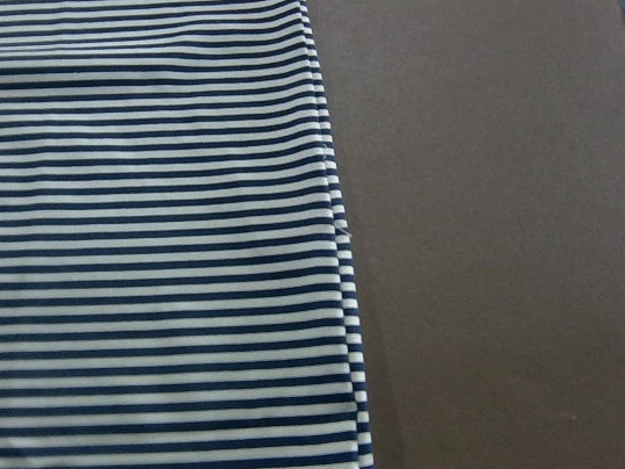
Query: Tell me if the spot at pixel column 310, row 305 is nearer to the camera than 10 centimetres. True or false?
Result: False
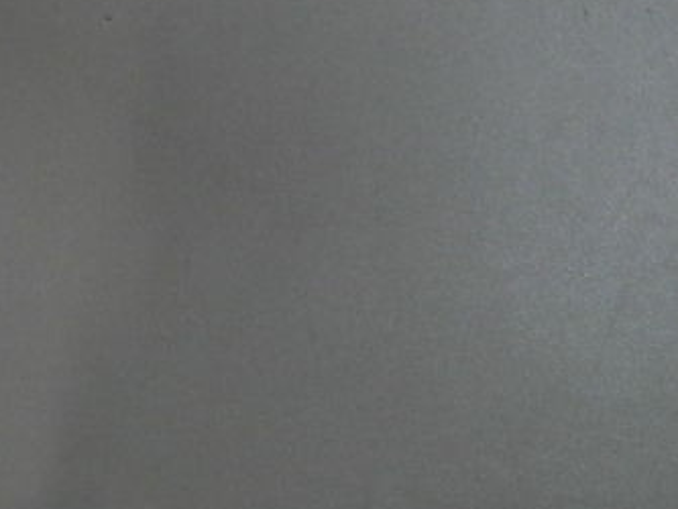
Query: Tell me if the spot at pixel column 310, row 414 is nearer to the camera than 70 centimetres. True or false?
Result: True
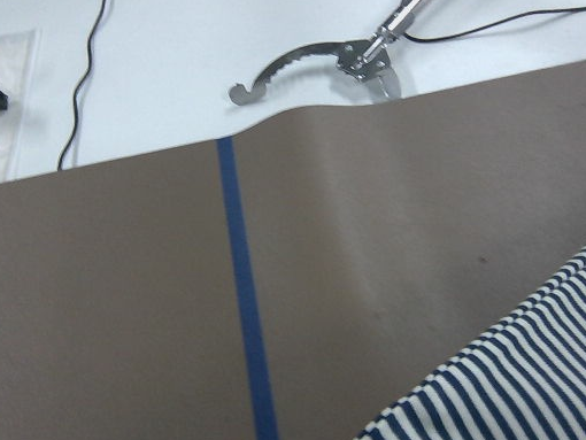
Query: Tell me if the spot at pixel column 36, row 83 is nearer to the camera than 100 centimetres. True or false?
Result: True
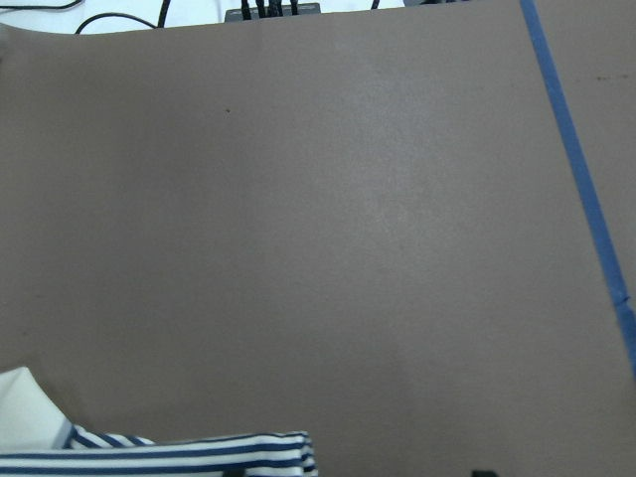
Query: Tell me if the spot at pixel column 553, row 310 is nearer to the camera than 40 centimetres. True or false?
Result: True
